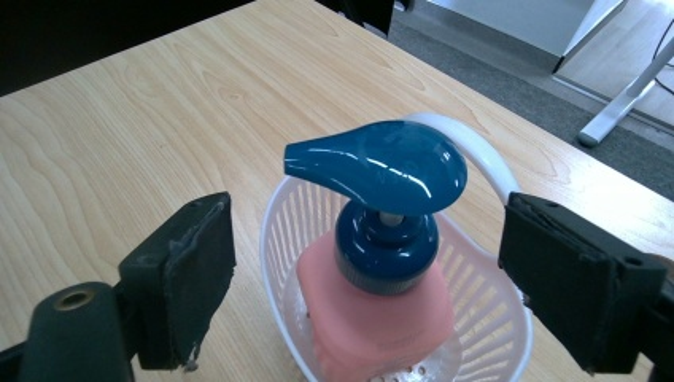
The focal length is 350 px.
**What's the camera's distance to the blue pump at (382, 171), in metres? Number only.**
0.088

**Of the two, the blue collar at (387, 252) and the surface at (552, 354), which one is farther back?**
surface at (552, 354)

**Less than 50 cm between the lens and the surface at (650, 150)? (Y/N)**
N.

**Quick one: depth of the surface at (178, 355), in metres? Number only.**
0.067

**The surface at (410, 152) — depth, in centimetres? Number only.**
9.1

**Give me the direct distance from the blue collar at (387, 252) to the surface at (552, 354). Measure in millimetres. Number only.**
180

